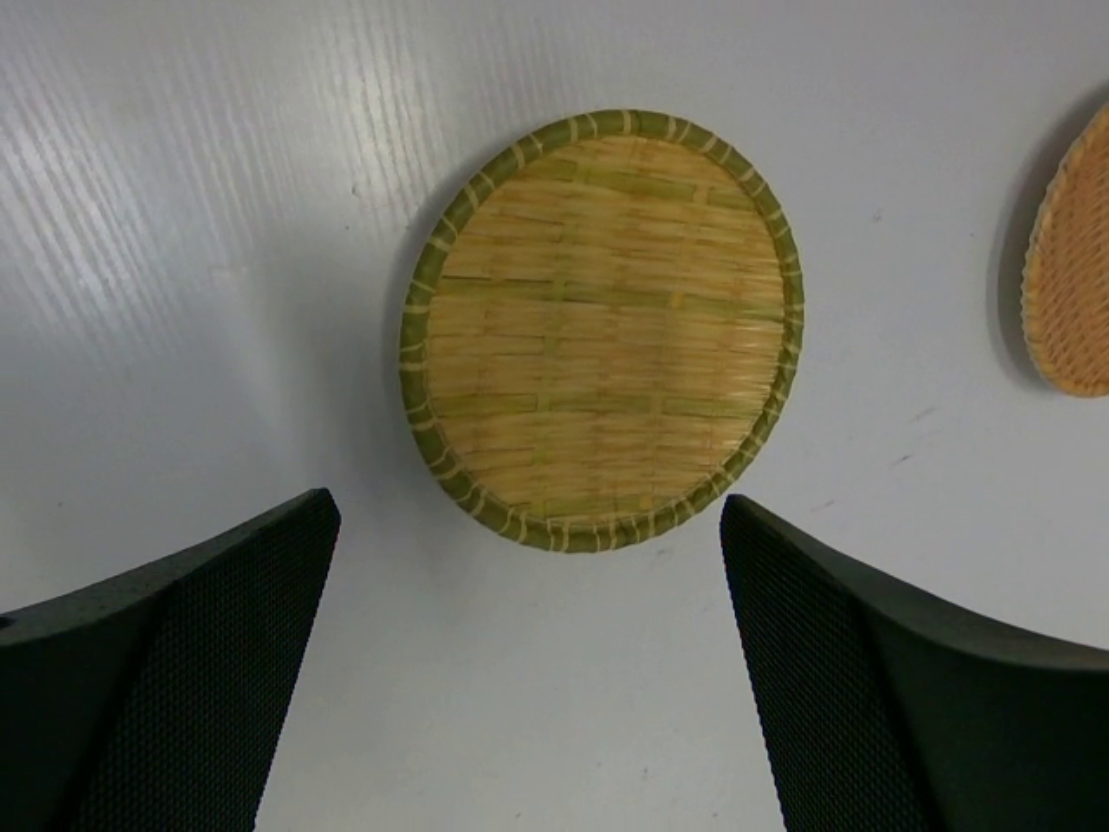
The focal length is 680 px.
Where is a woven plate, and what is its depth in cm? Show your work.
Location: (602, 321)
Opposite edges: (601, 113), (601, 548)
Size in the image = 548 − 113 = 435 px
Real size ≈ 17.4 cm
Depth = focal length × real size ÷ size in the image = 680 × 17.4 ÷ 435 = 27.2 cm
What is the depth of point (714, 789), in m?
0.414
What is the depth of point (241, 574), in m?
0.105
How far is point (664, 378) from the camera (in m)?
0.296
